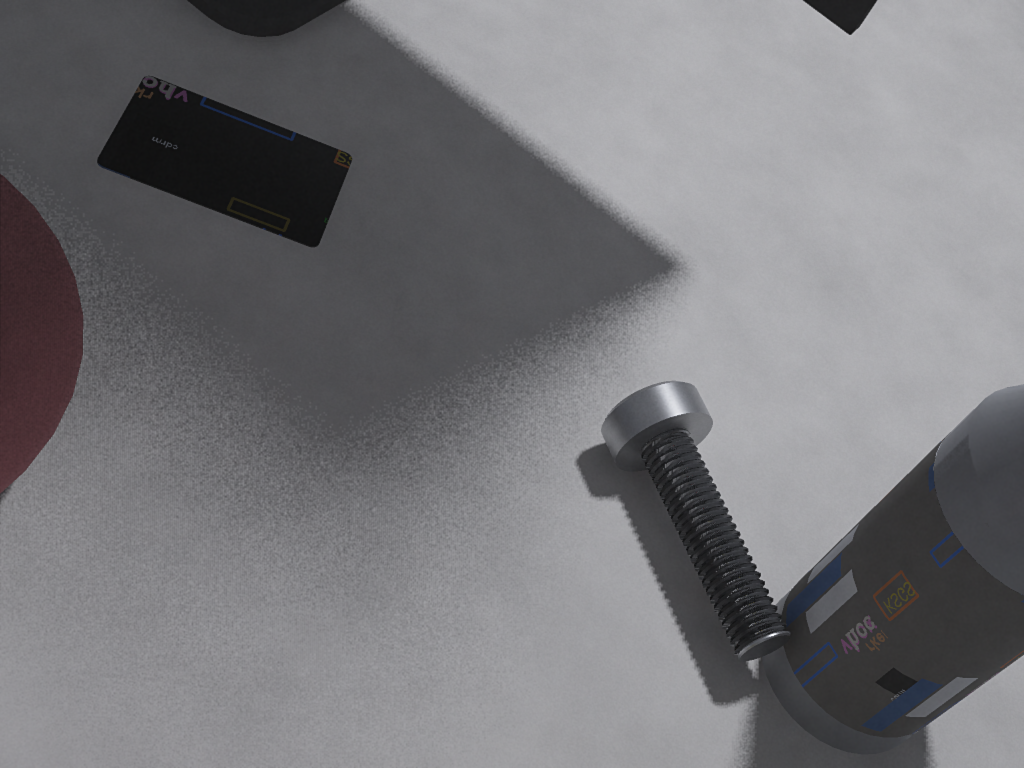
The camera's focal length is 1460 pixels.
(1) How far away from the viewer does the card near (227, 161) sit in inches? Leave out the unit.
Solution: 21.8
(2) Distance, the bolt near (695, 507) to the card near (227, 161) in inches? Leave out the unit.
Solution: 8.7
(3) What is the distance between the camera and the bolt near (695, 507) in inches? Leave out the unit.
Solution: 19.6
(4) At what distance from the camera does the point at (286, 428) appear in inches? Leave out the unit.
Solution: 19.4
